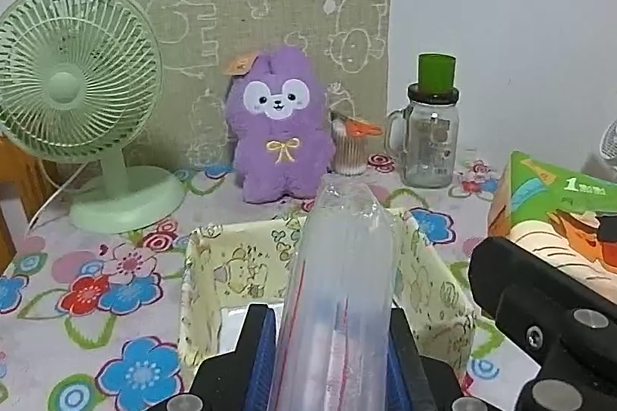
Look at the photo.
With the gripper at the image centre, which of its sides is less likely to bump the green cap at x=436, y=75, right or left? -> left
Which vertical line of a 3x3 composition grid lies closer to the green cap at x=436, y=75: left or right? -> right
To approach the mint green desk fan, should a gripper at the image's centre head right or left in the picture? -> left
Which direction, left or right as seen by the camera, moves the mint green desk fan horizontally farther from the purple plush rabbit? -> left
